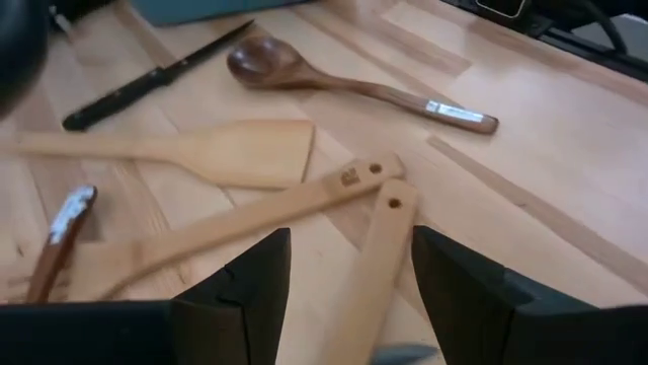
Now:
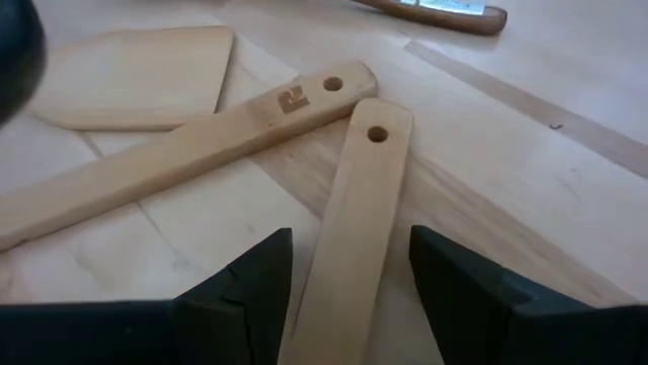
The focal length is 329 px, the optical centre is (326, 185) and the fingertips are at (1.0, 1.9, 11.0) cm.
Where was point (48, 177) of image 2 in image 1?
[206, 214]
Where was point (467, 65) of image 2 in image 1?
[468, 156]
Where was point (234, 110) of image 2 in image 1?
[313, 182]
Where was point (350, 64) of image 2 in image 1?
[387, 154]
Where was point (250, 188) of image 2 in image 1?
[321, 230]
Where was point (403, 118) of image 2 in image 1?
[411, 193]
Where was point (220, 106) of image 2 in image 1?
[304, 178]
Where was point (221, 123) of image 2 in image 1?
[305, 190]
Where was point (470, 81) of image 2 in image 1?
[468, 169]
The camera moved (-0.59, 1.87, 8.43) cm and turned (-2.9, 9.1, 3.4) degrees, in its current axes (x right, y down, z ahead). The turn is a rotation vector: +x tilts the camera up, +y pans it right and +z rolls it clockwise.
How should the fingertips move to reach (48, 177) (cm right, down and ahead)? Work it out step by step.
Match in image 1: (206, 214)
Lens distortion: small
With the camera's turn undone = (206, 214) rotated by (2.9, -9.1, -3.4) degrees = (145, 208)
Shift in x = 145 - 48 = 97 px
Pixels from centre = 145 - 326 = -181 px
Depth = (focal length · move right - pixels from centre · move ahead) / shift = (329 · (-0.59) - (-181) · 8.43) / 97 = (-194.11 - (-1525.83)) / 97 = 1331.72 / 97 = 13.7 cm
Right of the camera = (x - centre x) · depth / focal length = (48 - 326) · 13.7 / 329 = -11.6 cm
Down from the camera = (y - centre y) · depth / focal length = (177 - 185) · 13.7 / 329 = -0.3 cm
Offset = (right, down, depth) - fingertips = (-11.6, -0.3, 13.7) - (1.0, 1.9, 11.0) = (-12.6, -2.2, 2.7) cm
Between the fingers? no
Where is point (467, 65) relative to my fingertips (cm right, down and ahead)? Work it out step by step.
Match in image 1: (468, 156)
Lens distortion: small
With the camera's turn undone = (468, 156) rotated by (2.9, -9.1, -3.4) degrees = (408, 135)
Shift in y = 135 - 65 = 70 px
Pixels from centre = 135 - 185 = -50 px
Depth = (focal length · move down - pixels from centre · move ahead) / shift = (329 · 1.87 - (-50) · 8.43) / 70 = (615.23 - (-421.5)) / 70 = 1036.73 / 70 = 14.8 cm
Right of the camera = (x - centre x) · depth / focal length = (467 - 326) · 14.8 / 329 = 6.3 cm
Down from the camera = (y - centre y) · depth / focal length = (65 - 185) · 14.8 / 329 = -5.4 cm
Offset = (right, down, depth) - fingertips = (6.3, -5.4, 14.8) - (1.0, 1.9, 11.0) = (5.3, -7.3, 3.8) cm
Between the fingers? no
